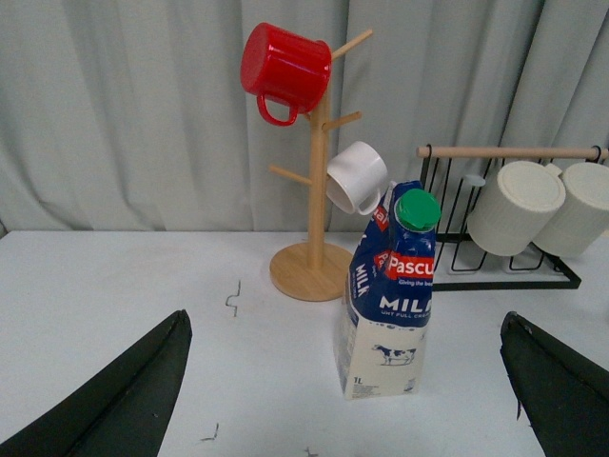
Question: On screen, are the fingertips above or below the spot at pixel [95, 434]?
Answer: above

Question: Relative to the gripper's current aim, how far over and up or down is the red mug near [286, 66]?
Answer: 2.5 centimetres left, 2.9 centimetres up

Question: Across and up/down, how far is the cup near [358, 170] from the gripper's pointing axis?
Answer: 5.7 centimetres right, 9.5 centimetres down

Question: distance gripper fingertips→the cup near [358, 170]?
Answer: approximately 37.8 centimetres

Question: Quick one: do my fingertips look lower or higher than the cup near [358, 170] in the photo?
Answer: lower

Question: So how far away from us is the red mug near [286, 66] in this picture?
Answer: approximately 34.9 centimetres

